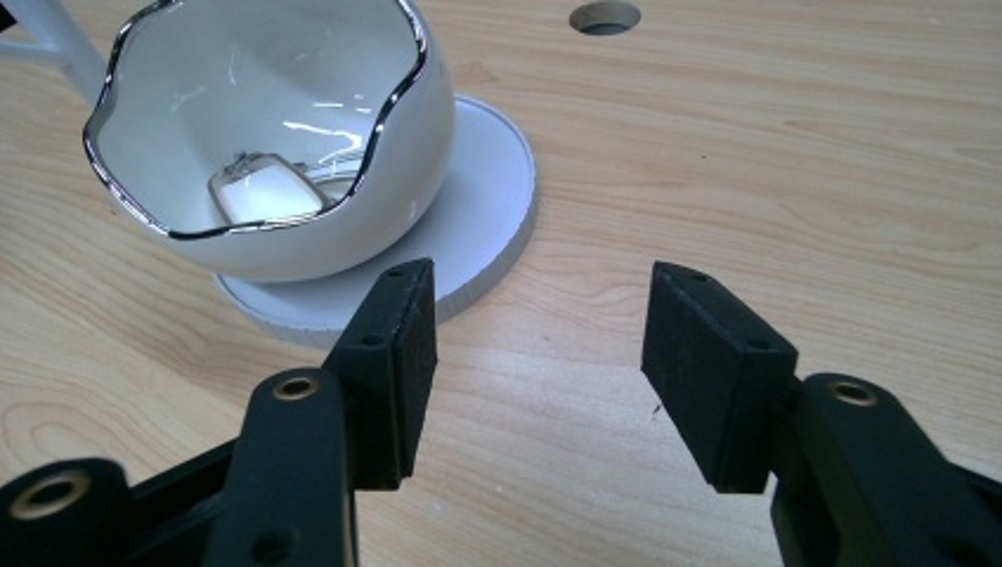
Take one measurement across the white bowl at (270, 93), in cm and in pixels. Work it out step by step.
Real span ≈ 13.1 cm
Opposite edges: (86, 140), (450, 140)
Apparent span = 450 − 86 = 364 px
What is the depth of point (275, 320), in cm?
22.1
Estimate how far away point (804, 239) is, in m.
0.227
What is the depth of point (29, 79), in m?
0.414
